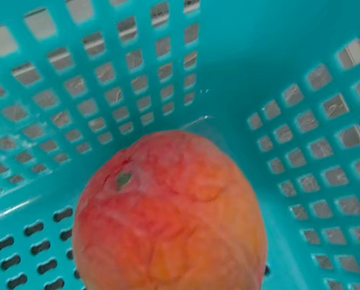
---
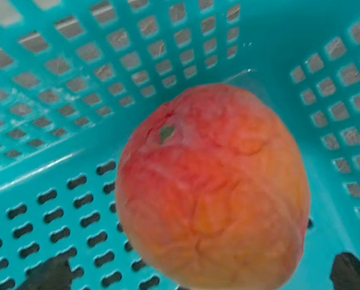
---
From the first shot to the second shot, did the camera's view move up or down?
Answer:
Down.
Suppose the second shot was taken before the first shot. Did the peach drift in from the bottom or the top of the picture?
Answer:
The top.
